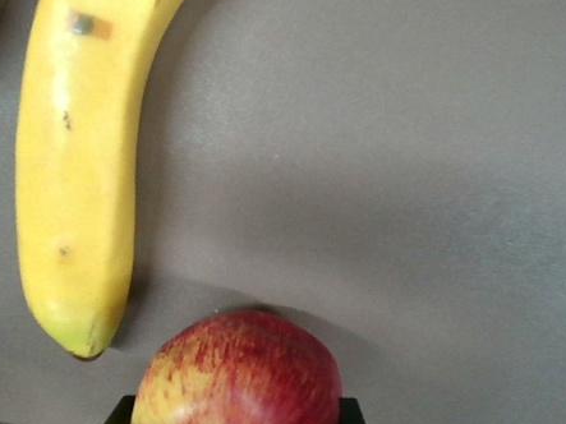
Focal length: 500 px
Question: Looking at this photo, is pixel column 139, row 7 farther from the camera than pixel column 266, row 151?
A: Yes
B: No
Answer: B: No

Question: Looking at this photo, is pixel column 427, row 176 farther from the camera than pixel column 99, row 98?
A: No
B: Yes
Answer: B: Yes

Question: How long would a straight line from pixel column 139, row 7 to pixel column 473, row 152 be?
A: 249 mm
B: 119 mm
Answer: B: 119 mm

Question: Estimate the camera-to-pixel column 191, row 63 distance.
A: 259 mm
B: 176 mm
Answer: B: 176 mm

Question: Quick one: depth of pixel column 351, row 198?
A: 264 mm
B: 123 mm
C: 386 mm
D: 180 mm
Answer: D: 180 mm

